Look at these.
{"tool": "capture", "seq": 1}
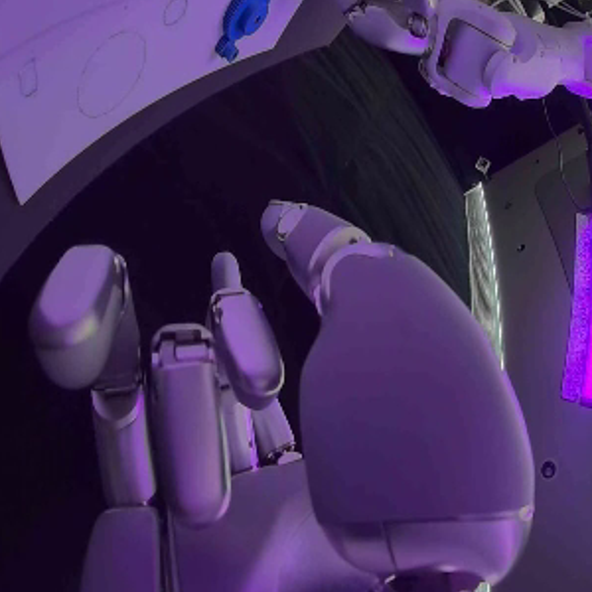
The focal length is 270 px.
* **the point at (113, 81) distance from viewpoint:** 6.1 in
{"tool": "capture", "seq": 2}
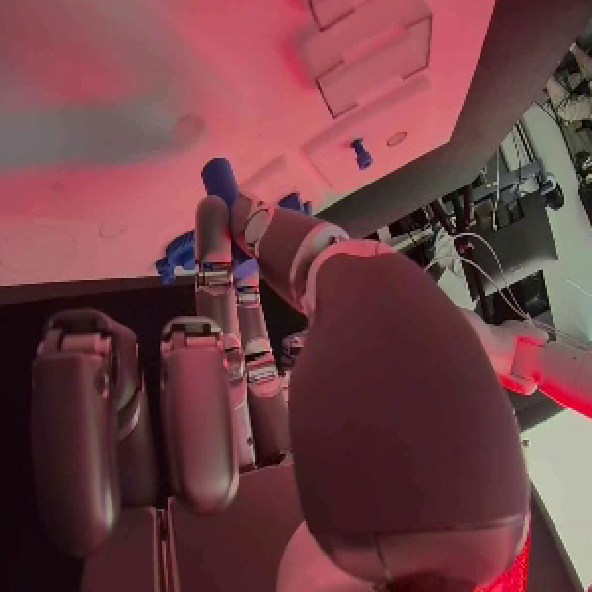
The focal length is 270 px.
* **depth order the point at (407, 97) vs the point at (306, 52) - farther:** the point at (407, 97)
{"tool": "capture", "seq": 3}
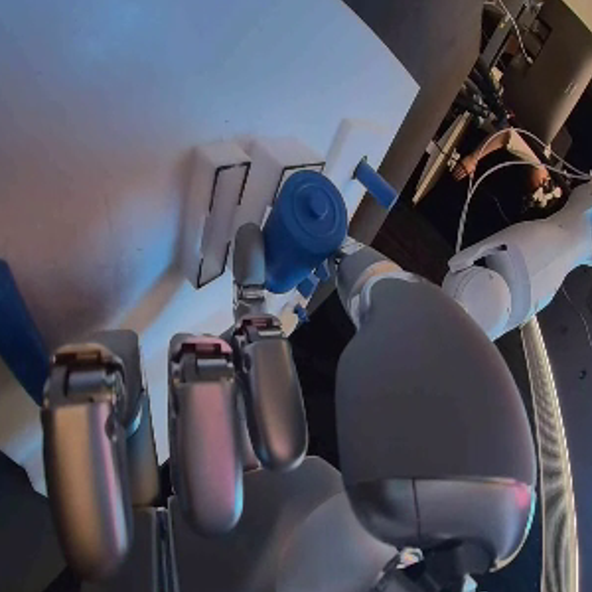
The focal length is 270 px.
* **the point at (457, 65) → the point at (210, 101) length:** 19.0 in
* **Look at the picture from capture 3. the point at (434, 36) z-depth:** 8.2 in
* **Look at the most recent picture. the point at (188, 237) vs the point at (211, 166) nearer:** the point at (211, 166)
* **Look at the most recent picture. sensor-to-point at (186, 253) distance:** 4.7 in
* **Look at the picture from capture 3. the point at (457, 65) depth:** 13.6 in
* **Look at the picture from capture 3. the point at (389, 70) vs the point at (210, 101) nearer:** the point at (210, 101)
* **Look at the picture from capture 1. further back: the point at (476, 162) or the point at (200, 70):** the point at (476, 162)
